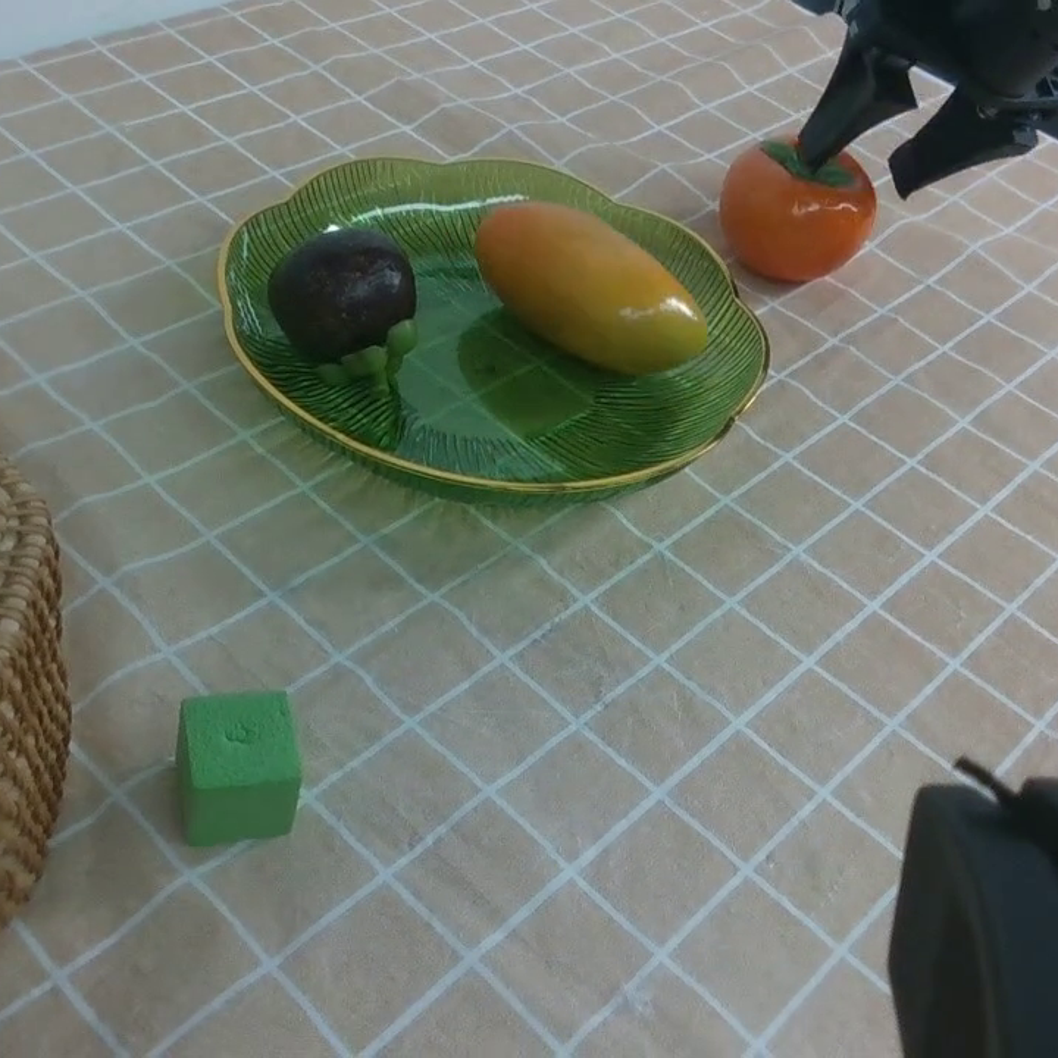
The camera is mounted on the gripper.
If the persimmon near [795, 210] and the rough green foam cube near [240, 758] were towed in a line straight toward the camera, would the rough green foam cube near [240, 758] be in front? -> Yes
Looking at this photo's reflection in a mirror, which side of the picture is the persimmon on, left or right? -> Left
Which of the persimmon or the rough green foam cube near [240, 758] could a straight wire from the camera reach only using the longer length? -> The persimmon
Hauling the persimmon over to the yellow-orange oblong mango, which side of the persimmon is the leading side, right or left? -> Left
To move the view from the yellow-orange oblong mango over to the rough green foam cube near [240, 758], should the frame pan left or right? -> Left
